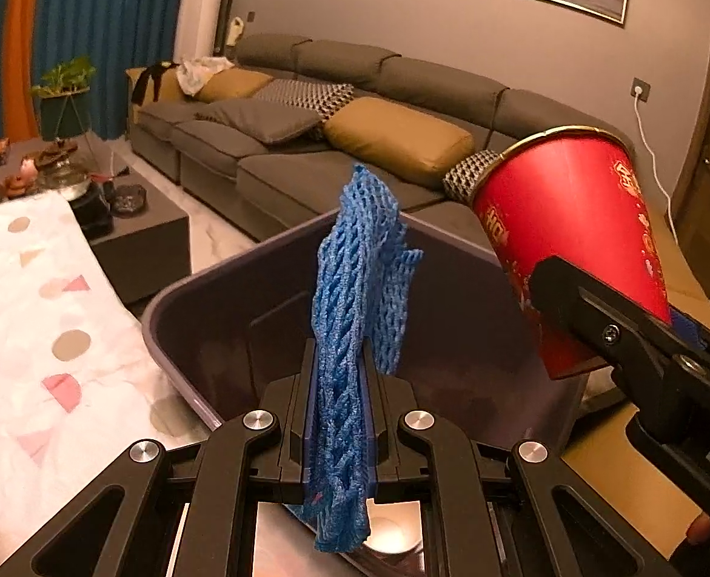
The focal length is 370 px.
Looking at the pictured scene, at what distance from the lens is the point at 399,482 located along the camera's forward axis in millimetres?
67

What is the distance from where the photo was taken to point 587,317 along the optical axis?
8.9cm

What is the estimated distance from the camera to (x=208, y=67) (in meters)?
2.026

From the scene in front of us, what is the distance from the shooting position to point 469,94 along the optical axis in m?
1.454

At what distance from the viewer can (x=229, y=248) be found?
1480mm

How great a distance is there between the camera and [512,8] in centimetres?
129.2

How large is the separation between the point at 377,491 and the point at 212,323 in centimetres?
20.6

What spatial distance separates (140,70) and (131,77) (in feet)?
0.286

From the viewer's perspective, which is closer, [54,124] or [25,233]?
[25,233]

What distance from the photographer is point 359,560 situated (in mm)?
108

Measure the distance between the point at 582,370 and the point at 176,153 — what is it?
6.671 ft

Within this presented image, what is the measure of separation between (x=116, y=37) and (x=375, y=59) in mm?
2184

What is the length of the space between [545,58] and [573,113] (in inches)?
12.97

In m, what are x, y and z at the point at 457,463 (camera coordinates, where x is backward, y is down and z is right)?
(-0.066, 0.035, 0.020)

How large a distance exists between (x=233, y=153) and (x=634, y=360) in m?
1.562

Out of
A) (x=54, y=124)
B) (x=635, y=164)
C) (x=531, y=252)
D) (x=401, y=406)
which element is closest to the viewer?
(x=401, y=406)

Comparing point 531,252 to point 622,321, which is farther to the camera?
point 531,252

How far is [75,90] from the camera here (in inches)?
31.40

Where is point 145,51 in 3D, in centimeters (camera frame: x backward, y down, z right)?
(-225.1, -196.1, -175.3)

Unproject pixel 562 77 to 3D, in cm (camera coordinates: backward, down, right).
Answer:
(-131.0, -94.7, 98.2)

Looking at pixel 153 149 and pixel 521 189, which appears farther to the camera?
pixel 153 149

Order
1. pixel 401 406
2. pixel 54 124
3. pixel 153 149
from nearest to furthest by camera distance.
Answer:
pixel 401 406 → pixel 54 124 → pixel 153 149

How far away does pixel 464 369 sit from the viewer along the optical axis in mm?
323
